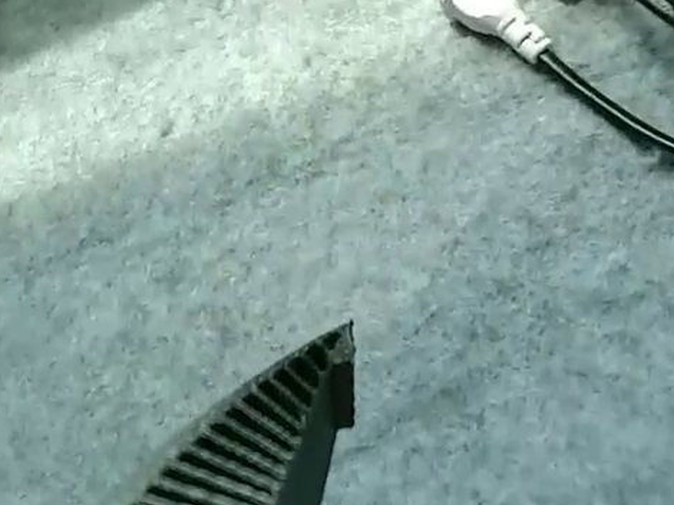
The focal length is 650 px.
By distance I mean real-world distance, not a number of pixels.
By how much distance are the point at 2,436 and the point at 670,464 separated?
0.20m

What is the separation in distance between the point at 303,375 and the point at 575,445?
0.08 metres

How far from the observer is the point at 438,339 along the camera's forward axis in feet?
0.59

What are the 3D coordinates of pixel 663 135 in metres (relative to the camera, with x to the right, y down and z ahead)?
(0.090, -0.032, 0.173)

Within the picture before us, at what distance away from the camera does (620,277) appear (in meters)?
0.17

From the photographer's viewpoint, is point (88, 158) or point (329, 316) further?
point (88, 158)

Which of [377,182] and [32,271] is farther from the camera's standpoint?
[32,271]

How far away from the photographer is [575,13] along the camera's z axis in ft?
0.66

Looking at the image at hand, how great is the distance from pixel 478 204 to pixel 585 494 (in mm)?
84

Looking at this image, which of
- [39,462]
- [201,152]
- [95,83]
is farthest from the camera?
[95,83]

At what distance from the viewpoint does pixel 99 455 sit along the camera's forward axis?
8.23 inches

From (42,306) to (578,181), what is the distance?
18.7 cm

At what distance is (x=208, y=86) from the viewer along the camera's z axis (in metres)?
0.25

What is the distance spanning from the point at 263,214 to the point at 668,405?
0.13 metres

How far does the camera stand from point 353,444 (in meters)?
0.18

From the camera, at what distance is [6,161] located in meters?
0.28

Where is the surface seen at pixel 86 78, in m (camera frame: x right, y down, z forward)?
(-0.103, -0.072, 0.276)

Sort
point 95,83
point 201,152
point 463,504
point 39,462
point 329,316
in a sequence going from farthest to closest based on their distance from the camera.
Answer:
point 95,83
point 201,152
point 39,462
point 329,316
point 463,504

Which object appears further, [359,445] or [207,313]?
[207,313]

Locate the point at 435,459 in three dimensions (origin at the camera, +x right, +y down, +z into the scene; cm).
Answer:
(2.6, 5.5, 17.0)

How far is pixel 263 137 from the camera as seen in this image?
0.756 feet

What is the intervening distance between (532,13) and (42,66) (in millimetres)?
206

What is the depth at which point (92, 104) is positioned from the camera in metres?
0.27
